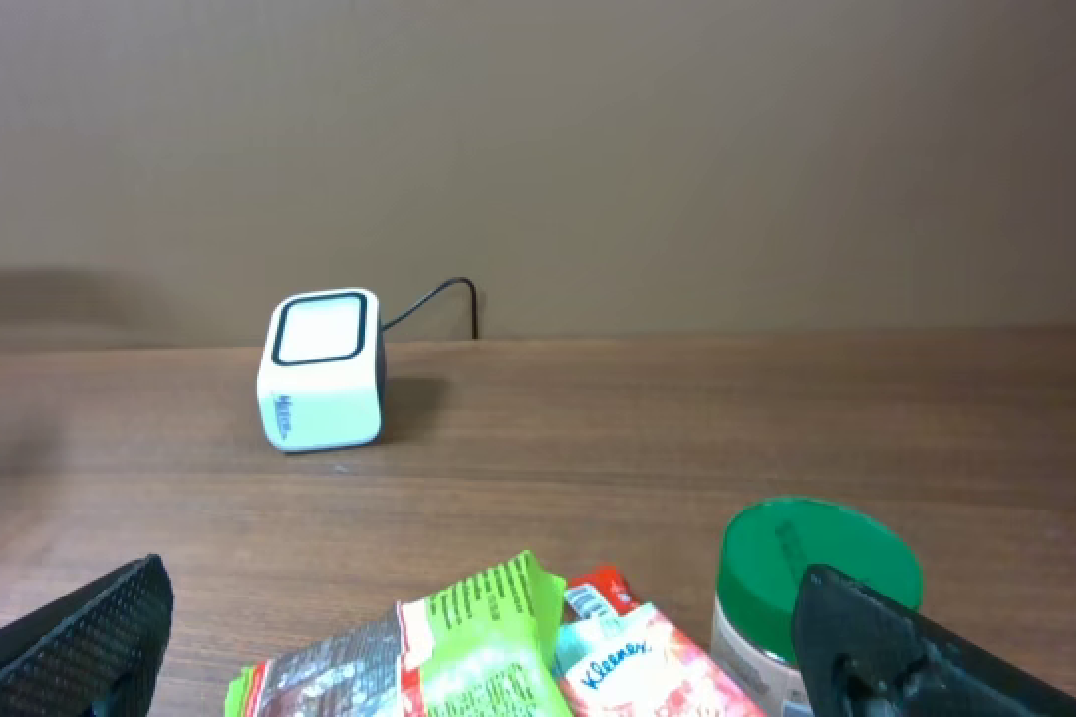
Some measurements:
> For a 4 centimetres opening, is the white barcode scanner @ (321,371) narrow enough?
Nope
